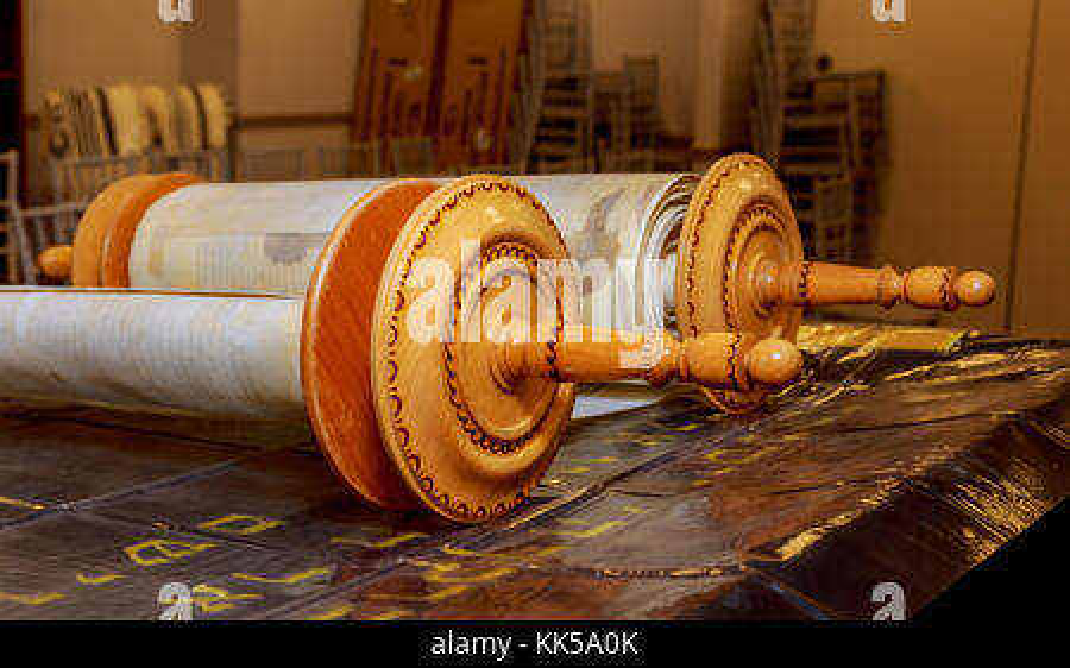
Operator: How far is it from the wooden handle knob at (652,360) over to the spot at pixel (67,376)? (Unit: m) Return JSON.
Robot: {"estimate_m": 0.37}
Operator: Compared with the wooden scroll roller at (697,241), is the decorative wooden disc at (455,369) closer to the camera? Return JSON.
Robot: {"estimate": true}
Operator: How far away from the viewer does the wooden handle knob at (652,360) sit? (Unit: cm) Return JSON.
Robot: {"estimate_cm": 100}
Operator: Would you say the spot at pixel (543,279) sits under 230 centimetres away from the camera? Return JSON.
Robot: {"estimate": true}
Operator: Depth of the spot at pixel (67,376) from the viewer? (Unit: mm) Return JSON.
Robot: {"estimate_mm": 1136}
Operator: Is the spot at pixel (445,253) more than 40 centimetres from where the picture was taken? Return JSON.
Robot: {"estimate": true}
